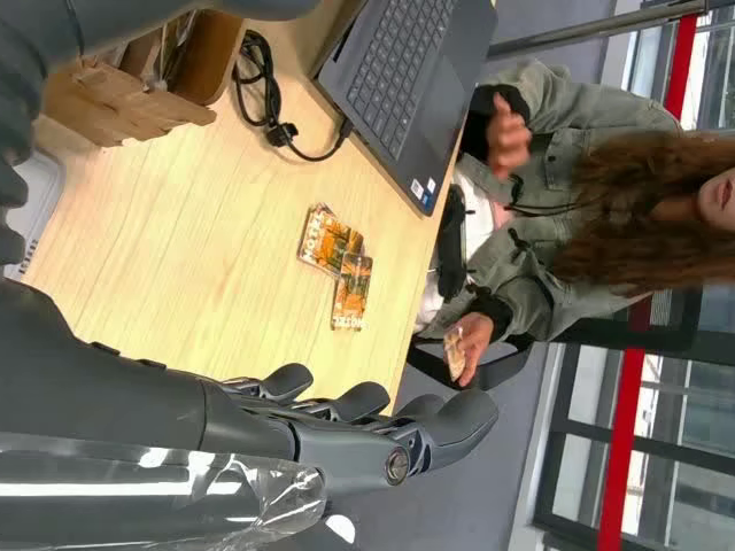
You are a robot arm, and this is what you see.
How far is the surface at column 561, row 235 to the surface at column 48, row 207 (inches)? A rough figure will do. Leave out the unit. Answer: 32
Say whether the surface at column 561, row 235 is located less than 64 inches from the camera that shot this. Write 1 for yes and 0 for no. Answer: 1
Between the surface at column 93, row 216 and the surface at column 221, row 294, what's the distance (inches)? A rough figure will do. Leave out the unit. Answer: 5
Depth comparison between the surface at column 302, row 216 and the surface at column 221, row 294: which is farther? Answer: surface at column 302, row 216
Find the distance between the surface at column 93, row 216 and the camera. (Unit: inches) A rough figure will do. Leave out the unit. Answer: 13
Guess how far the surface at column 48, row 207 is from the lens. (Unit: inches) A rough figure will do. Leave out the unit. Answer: 12
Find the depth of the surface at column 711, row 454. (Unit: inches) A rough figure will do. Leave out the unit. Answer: 110
